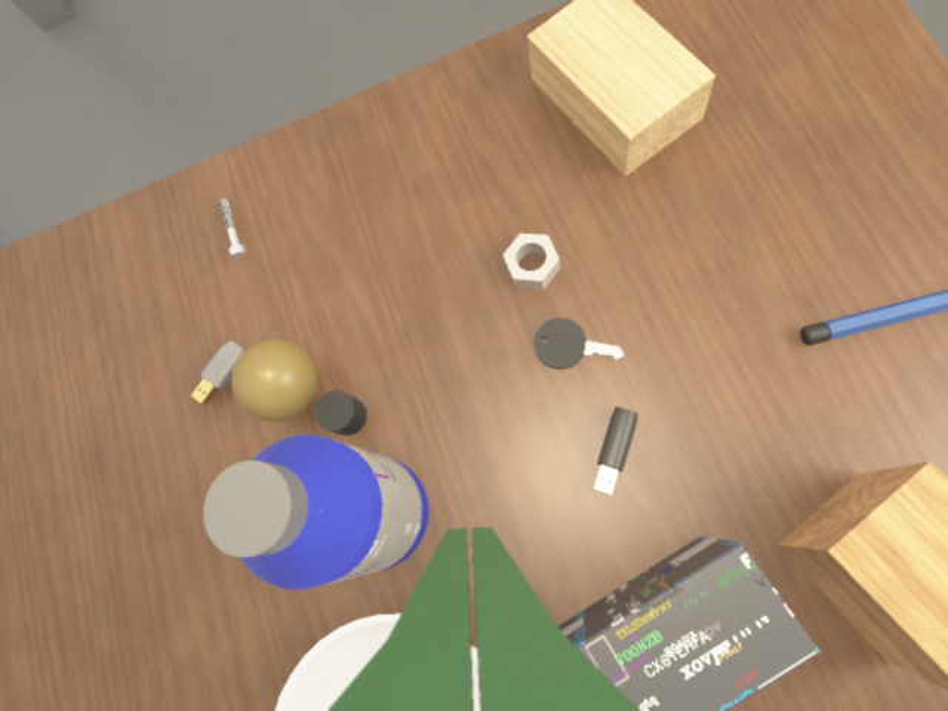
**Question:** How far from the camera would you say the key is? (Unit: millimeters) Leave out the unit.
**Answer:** 324

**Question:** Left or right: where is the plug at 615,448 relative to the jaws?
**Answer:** right

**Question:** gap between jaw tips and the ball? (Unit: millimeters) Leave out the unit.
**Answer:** 205

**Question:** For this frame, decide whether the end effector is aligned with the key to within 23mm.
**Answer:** No.

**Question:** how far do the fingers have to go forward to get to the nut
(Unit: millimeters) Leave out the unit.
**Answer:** 224

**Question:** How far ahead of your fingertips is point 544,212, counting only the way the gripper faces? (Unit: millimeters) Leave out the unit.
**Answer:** 239

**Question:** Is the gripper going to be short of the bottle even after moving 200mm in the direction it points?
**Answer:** No.

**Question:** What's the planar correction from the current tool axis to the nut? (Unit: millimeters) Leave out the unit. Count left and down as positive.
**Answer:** -36, -49

